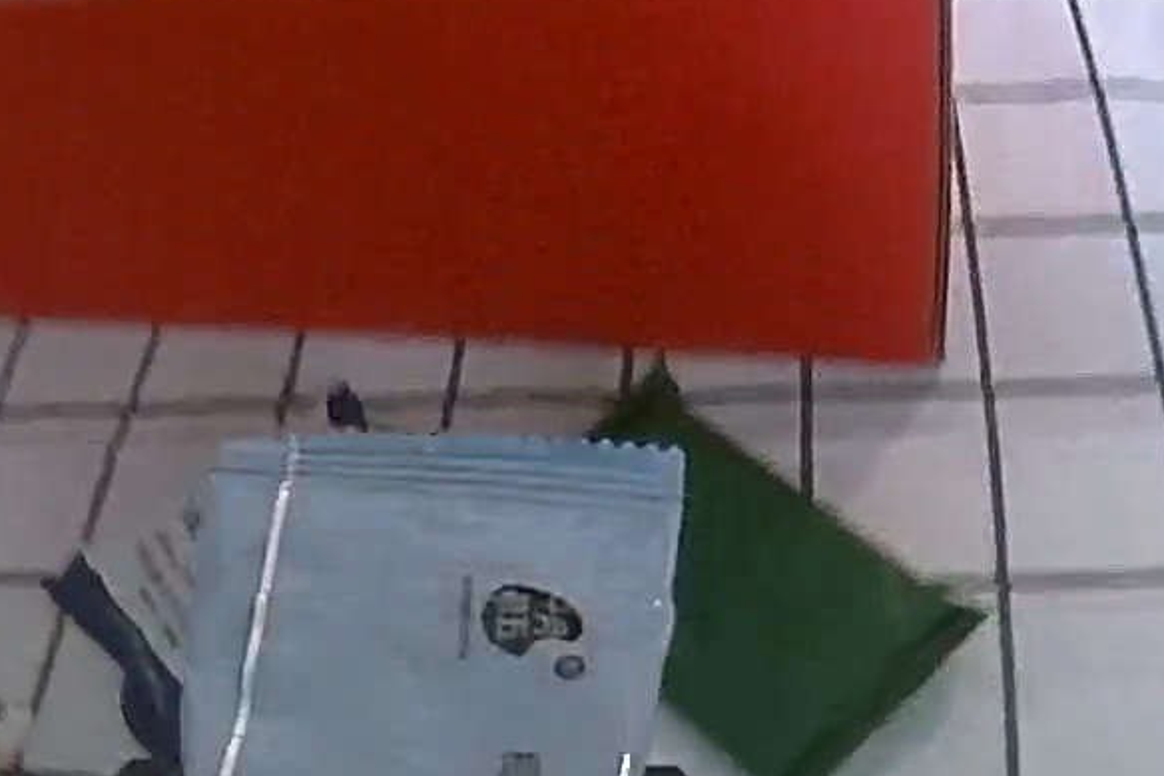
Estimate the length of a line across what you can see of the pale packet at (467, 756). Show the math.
Physical size: about 4.5 cm
Edges: (180, 733), (640, 771)
Size in the image = sqrt((640 - 180)^2 + (771 - 733)^2) = 462 px
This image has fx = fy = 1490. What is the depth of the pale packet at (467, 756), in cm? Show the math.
Depth = focal length * physical size / size in the image = 1490 * 4.5 / 462 = 14.5 cm
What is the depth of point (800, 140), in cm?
25.3
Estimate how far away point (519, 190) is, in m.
0.282
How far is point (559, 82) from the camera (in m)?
0.254
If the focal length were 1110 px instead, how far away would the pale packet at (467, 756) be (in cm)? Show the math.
Depth = focal length * physical size / size in the image = 1110 * 4.5 / 462 = 10.8 cm
